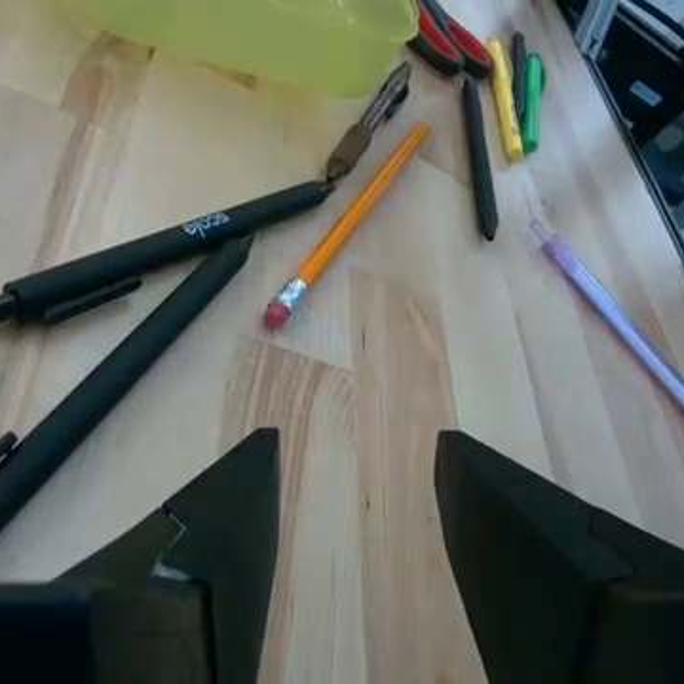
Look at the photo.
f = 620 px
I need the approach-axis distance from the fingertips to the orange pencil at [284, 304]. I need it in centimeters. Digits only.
9.2
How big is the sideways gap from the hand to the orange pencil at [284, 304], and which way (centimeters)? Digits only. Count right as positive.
-1.7
